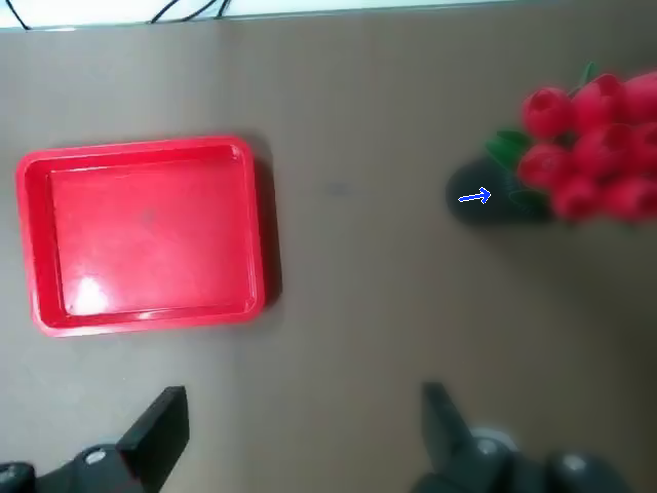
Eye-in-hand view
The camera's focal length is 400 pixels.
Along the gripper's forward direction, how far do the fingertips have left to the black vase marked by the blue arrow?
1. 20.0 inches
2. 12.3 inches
2.

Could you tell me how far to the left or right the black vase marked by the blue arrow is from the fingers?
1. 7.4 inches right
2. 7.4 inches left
1.

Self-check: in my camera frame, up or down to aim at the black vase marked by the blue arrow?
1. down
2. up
2.

